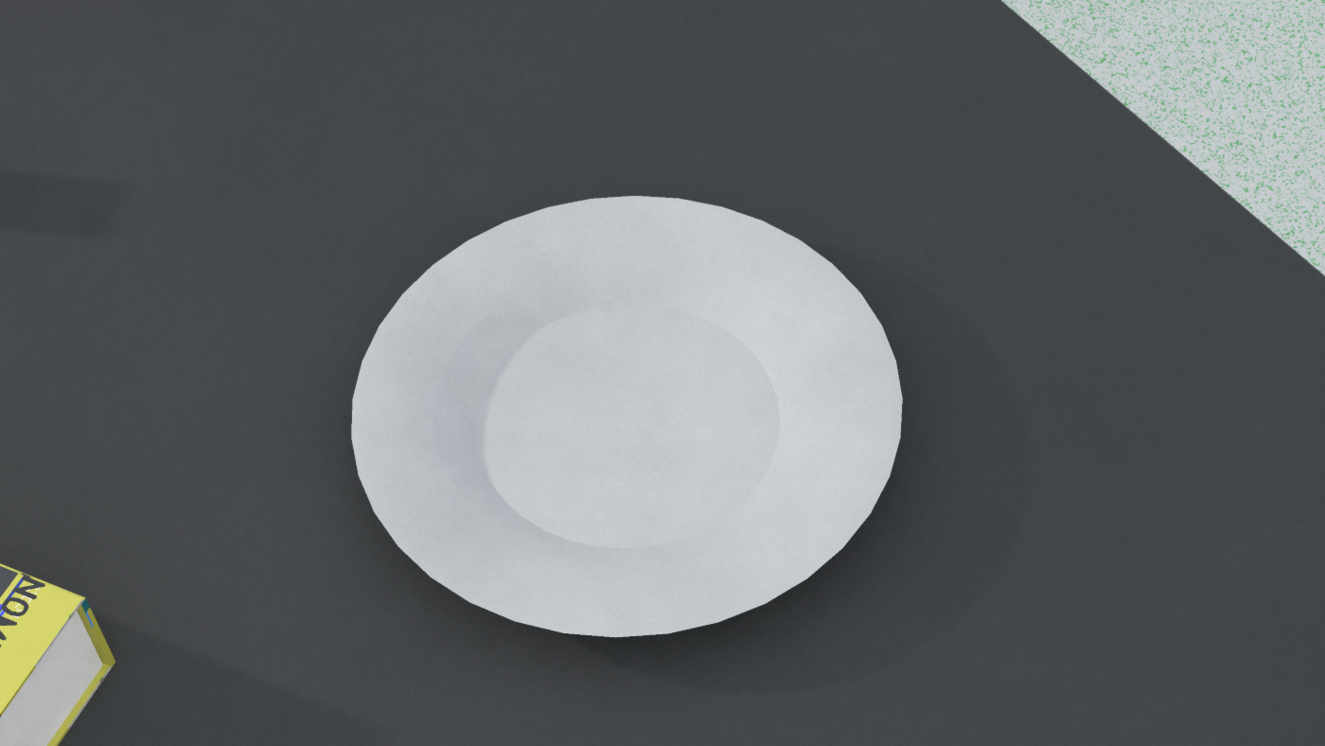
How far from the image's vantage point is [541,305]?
0.603 m

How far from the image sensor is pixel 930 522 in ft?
1.840

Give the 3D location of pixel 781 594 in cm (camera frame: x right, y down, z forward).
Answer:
(3.0, 5.6, 53.2)

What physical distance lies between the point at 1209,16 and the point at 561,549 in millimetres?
1538

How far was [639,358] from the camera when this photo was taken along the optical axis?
0.593 metres

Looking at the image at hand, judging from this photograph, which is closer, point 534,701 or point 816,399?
point 534,701

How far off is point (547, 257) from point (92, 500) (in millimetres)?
145

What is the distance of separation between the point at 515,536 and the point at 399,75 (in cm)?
19.0

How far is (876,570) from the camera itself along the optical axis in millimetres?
552

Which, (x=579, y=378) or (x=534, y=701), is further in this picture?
(x=579, y=378)

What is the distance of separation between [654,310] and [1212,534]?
0.552 feet

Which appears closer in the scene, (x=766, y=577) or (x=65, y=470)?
(x=766, y=577)

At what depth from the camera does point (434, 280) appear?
60.1 cm

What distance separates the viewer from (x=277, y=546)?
56.2 centimetres

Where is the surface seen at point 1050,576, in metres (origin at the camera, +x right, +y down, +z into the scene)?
(0.102, 0.054, 0.549)

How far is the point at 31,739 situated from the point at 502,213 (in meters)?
0.212

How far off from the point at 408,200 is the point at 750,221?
10.8 cm

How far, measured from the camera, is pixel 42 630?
0.511 m

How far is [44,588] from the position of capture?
51.8 centimetres

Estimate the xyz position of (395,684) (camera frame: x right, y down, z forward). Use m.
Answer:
(-0.069, 0.080, 0.535)

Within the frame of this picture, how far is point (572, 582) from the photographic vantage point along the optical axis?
53.9 centimetres
